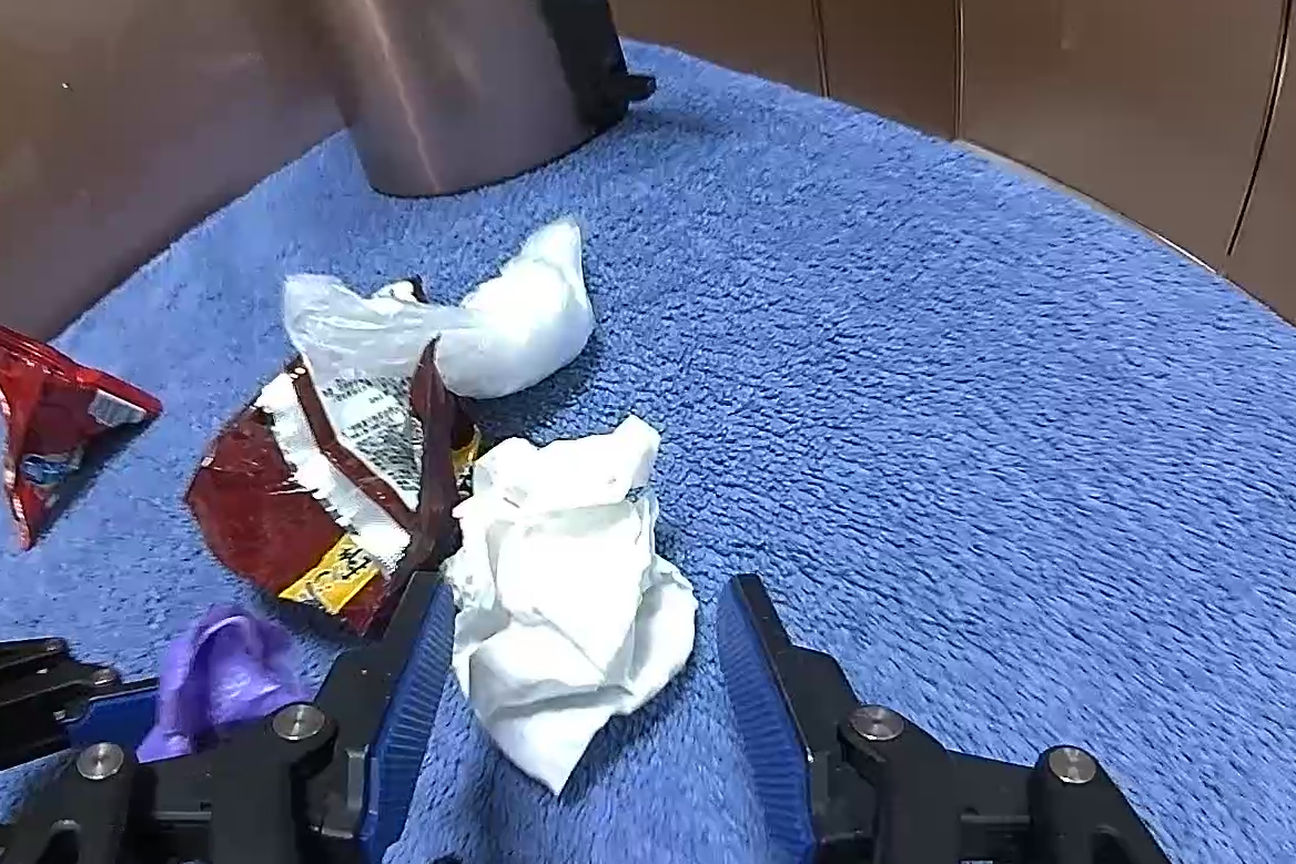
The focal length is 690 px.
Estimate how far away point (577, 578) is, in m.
0.130
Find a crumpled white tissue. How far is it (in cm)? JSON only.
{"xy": [569, 605], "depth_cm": 12.7}
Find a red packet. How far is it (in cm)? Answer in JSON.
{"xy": [48, 427], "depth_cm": 21.5}
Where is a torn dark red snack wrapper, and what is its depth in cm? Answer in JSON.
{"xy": [281, 516], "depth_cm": 16.5}
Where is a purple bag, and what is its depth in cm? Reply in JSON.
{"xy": [225, 671], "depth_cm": 12.7}
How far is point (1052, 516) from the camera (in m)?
0.132
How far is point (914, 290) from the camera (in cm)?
18.8
